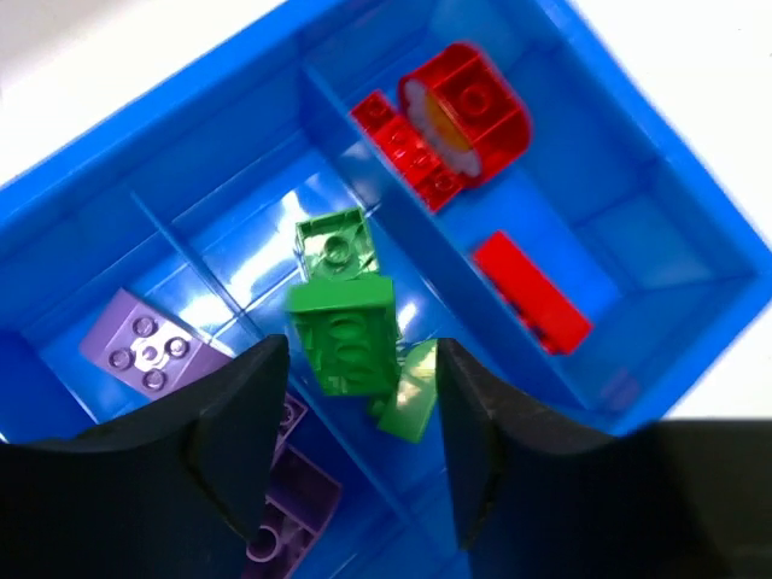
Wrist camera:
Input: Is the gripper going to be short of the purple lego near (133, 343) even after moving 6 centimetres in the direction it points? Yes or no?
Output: No
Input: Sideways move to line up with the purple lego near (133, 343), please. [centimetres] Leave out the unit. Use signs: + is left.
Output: 9.7
